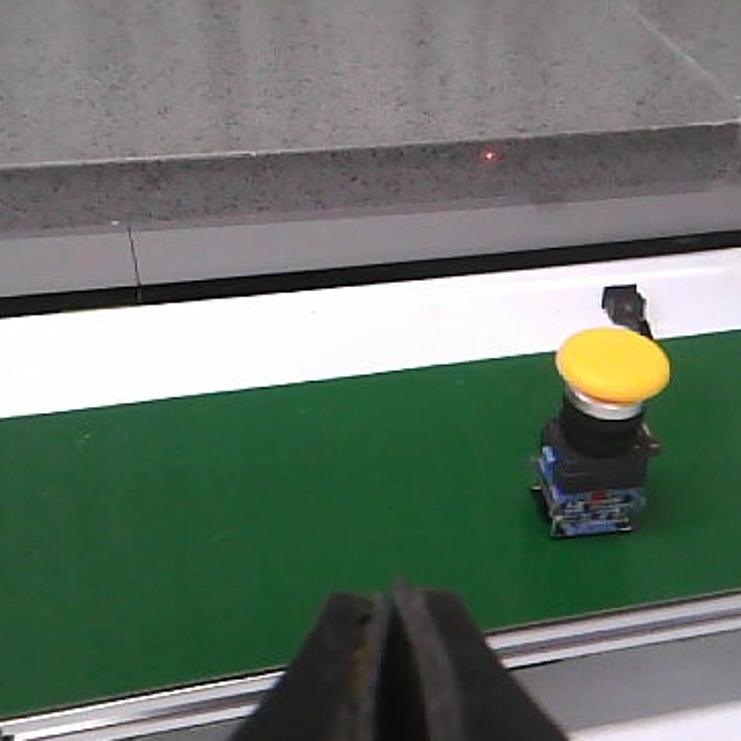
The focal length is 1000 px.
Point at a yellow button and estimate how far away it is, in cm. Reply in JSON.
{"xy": [606, 365], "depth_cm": 35.1}
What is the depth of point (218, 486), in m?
0.393
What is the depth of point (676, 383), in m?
0.449
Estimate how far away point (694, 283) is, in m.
0.641
